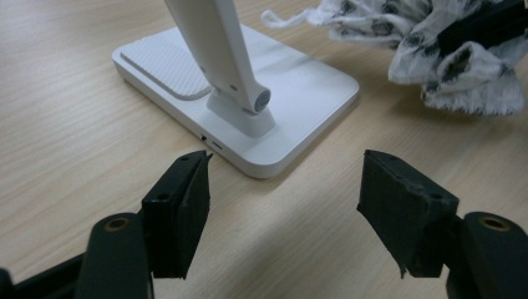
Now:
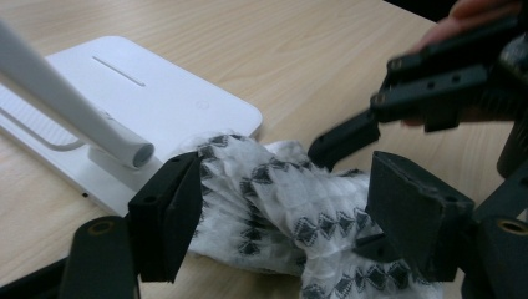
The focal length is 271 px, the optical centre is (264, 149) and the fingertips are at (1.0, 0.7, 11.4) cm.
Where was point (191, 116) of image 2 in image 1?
[292, 81]
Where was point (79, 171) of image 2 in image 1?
[200, 117]
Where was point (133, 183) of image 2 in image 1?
[247, 129]
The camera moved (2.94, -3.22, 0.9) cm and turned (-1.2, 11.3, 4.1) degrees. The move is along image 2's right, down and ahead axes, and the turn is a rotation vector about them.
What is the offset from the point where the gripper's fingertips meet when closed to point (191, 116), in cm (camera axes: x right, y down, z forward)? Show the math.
Same point in image 1: (292, 81)
Lens distortion: small
With the camera's turn undone = (292, 81) rotated by (1.2, -11.3, -4.1) degrees = (233, 75)
Shift in x = 233 − 191 = 42 px
Pixels from centre = 233 − 264 = -31 px
Depth = (focal length × move right − pixels from centre × move ahead) / shift = (271 × 2.94 − (-31) × 0.9) / 42 = (796.74 − (-27.9)) / 42 = 824.64 / 42 = 19.6 cm
Right of the camera = (x − centre x) × depth / focal length = (191 − 264) × 19.6 / 271 = -5.3 cm
Down from the camera = (y − centre y) × depth / focal length = (116 − 149) × 19.6 / 271 = -2.4 cm
From the fingertips = (right, down, depth) − fingertips = (-5.3, -2.4, 19.6) − (1.0, 0.7, 11.4) = (-6.3, -3.1, 8.2) cm
Between the fingers? no
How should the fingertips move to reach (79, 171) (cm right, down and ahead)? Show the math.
Same point in image 1: (200, 117)
Lens distortion: small
With the camera's turn undone = (200, 117) rotated by (1.2, -11.3, -4.1) degrees = (137, 116)
Shift in x = 137 − 79 = 58 px
Pixels from centre = 137 − 264 = -127 px
Depth = (focal length × move right − pixels from centre × move ahead) / shift = (271 × 2.94 − (-127) × 0.9) / 58 = (796.74 − (-114.3)) / 58 = 911.04 / 58 = 15.7 cm
Right of the camera = (x − centre x) × depth / focal length = (79 − 264) × 15.7 / 271 = -10.7 cm
Down from the camera = (y − centre y) × depth / focal length = (171 − 149) × 15.7 / 271 = 1.3 cm
From the fingertips = (right, down, depth) − fingertips = (-10.7, 1.3, 15.7) − (1.0, 0.7, 11.4) = (-11.7, 0.6, 4.3) cm
Between the fingers? no
